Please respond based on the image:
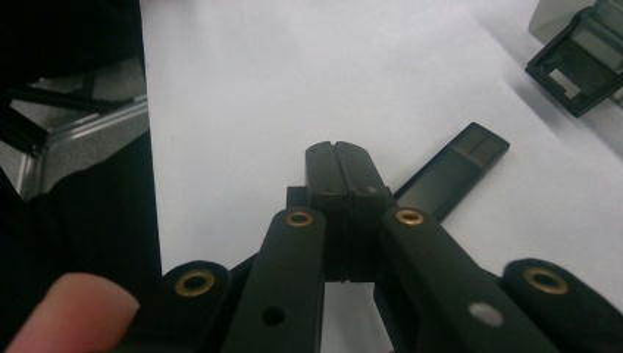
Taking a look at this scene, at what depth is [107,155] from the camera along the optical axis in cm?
101.0

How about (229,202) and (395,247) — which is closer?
(395,247)

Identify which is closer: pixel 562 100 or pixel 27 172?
pixel 562 100

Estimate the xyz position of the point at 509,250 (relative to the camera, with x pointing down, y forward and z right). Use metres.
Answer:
(0.024, 0.101, 0.063)

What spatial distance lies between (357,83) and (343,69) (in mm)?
11

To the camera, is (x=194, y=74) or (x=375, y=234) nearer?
(x=375, y=234)

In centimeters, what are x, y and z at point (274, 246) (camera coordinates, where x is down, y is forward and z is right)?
(1.4, 6.6, -0.8)

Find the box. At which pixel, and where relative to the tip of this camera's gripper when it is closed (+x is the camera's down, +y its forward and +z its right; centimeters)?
[581,78], offset (-4.0, -0.4, 8.3)

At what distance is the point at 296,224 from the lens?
73mm

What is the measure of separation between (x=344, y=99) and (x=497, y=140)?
0.063 metres

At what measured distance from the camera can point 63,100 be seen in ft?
3.436

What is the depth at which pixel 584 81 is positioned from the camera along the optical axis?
107 mm

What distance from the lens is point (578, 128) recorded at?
11.6 centimetres

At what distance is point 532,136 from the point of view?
118 mm

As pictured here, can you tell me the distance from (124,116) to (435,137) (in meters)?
1.188

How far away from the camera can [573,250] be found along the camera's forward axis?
0.320ft

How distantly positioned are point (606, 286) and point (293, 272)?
96 millimetres

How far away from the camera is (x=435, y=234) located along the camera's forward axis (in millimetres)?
67
